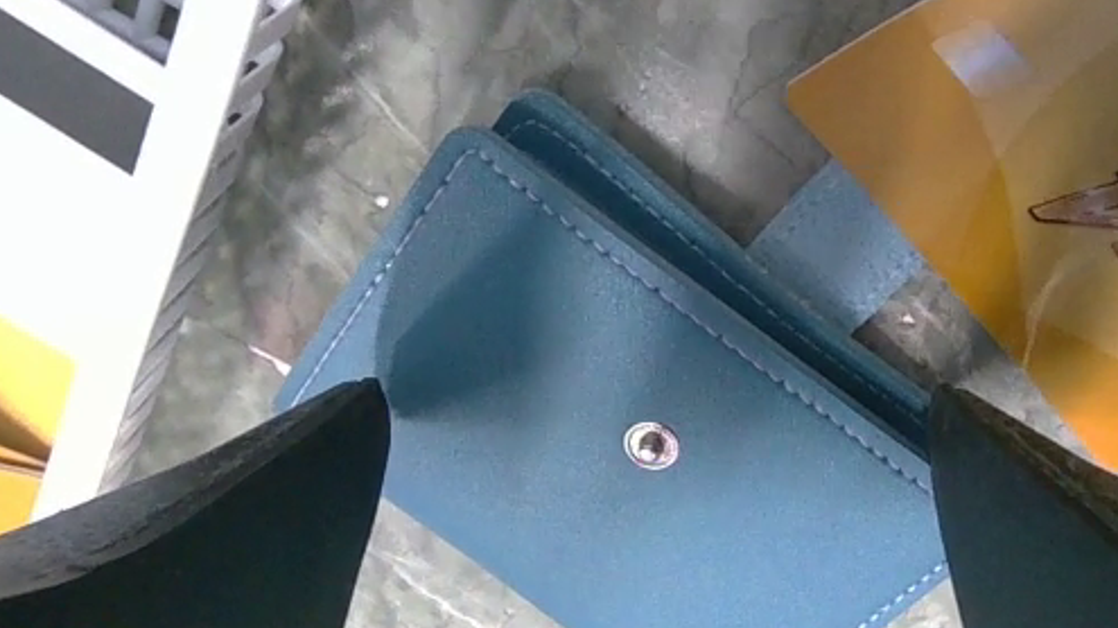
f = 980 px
Question: Quick question, how long is the card holder at (721, 561)?
a: 4.1 inches
b: 7.6 inches
Answer: a

Question: Which one is more in the foreground, the card holder at (721, 561) or the yellow-gold card?
a: the yellow-gold card
b: the card holder
Answer: a

